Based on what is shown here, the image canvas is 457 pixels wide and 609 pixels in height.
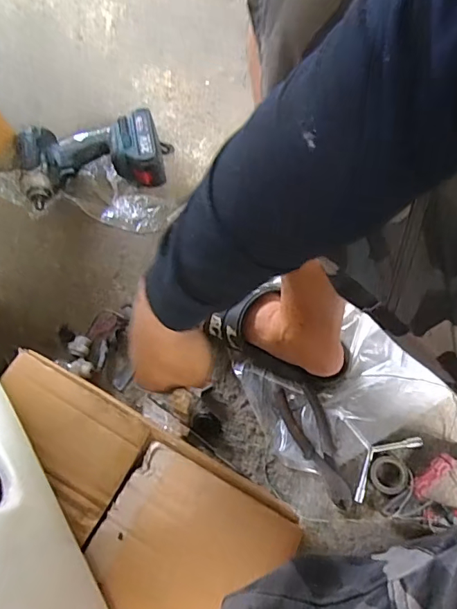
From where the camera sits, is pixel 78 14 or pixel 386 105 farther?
pixel 78 14

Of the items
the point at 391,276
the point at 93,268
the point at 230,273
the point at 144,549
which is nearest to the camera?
the point at 230,273

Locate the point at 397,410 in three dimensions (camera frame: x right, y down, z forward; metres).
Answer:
(0.231, 0.145, 0.635)

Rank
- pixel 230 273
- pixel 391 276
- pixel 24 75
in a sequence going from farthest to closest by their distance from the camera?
1. pixel 24 75
2. pixel 391 276
3. pixel 230 273

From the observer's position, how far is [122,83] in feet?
2.88

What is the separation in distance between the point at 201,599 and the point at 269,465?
0.781 feet

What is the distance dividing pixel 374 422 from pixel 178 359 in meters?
0.36

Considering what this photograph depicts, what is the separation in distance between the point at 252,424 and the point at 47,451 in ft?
0.95

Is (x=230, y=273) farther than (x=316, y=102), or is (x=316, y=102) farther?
(x=230, y=273)

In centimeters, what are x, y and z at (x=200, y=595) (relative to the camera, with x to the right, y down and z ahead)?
(-2.6, 26.5, 42.2)

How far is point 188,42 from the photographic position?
907mm

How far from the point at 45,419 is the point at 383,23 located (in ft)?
1.47

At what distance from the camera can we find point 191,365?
0.40 metres

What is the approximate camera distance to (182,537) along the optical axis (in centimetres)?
43.8

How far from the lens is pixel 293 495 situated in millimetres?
622

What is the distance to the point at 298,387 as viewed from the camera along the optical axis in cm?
66.5

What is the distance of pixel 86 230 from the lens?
77.4 centimetres

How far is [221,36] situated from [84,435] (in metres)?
0.79

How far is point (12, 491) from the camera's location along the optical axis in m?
0.38

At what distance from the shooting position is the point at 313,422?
63.6cm

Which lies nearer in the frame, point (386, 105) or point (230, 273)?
point (386, 105)

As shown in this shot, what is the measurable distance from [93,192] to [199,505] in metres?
0.56

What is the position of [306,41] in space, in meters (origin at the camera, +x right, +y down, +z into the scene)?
(0.049, -0.164, 0.288)
